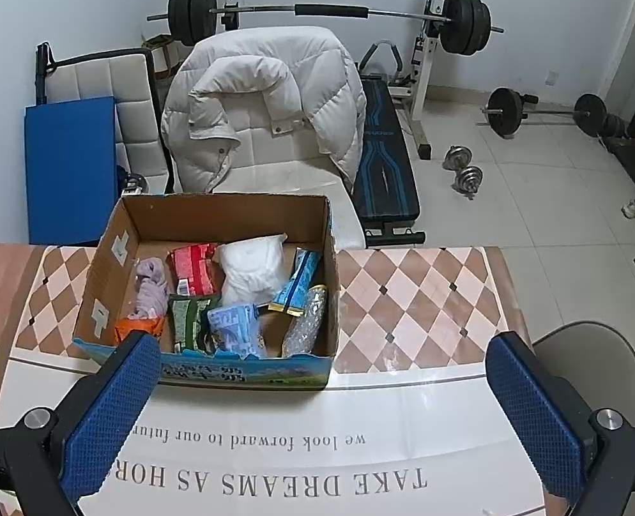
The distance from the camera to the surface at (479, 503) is 43 cm.
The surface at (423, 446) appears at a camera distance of 48 cm.
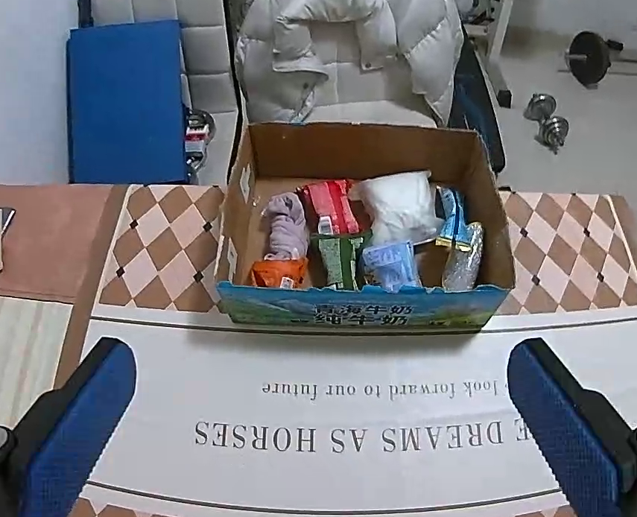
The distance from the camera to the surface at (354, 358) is 53 cm.
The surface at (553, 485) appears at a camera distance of 44 cm.
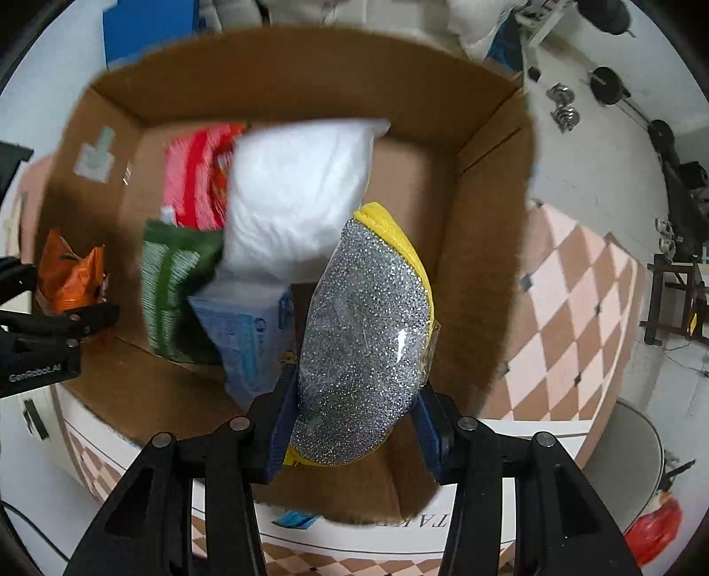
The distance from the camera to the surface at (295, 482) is 14 cm.
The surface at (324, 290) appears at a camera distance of 11 cm.
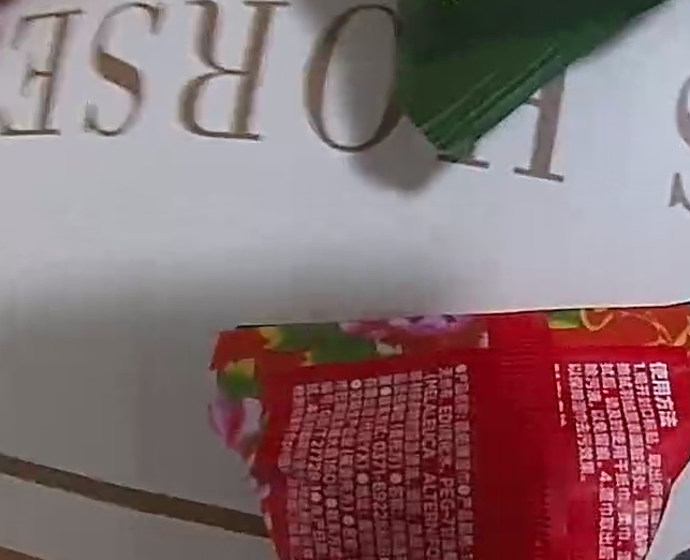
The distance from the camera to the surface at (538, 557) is 8 cm.
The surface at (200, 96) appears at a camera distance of 18 cm.
